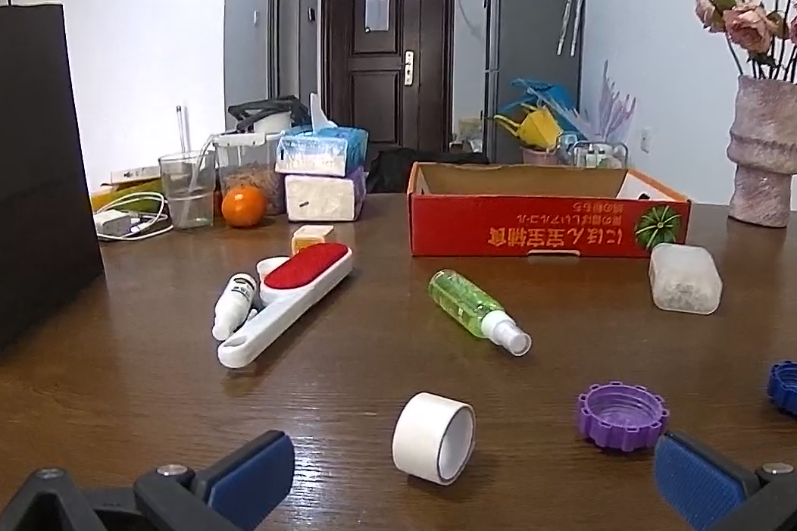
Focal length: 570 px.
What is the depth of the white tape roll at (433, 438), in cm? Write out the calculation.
Real span ≈ 4.3 cm
Edge pixels: (421, 479), (446, 398)
Span in the image = √((446 − 421)² + (479 − 398)²) = 85 px
Distance = focal length × real span / span in the image = 570 × 4.3 / 85 = 28.8 cm
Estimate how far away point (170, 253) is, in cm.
64.2
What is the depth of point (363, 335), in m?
0.45
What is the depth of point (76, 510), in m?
0.07
